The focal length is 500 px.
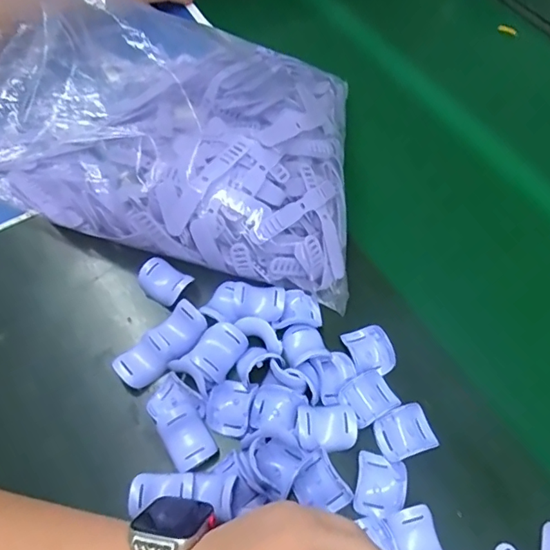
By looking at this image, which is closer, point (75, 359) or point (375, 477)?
point (375, 477)

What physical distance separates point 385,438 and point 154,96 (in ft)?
1.252

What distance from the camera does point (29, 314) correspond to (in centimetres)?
38.9

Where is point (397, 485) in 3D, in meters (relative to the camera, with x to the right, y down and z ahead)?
(0.078, 0.133, 0.316)

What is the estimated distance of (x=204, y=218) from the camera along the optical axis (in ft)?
1.195

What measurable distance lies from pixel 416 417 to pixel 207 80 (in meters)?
0.353

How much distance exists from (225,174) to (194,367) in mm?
140

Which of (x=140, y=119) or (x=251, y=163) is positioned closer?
(x=251, y=163)

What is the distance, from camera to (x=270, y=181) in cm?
37.5

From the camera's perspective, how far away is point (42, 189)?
432 millimetres

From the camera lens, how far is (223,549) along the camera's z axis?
0.235 m

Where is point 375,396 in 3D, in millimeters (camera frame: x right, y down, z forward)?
(70, 85, 349)

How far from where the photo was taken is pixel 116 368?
1.149 ft

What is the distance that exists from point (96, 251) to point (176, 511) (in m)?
0.247

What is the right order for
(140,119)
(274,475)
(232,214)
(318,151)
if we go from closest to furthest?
(274,475), (232,214), (318,151), (140,119)

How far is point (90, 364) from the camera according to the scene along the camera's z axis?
368 mm

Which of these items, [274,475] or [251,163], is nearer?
[274,475]

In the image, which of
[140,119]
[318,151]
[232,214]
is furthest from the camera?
[140,119]

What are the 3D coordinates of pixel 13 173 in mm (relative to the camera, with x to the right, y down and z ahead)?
(-239, -93, 456)

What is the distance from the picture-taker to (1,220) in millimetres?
433

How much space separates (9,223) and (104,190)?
0.110 m

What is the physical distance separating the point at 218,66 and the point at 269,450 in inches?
14.16

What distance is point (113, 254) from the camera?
449mm
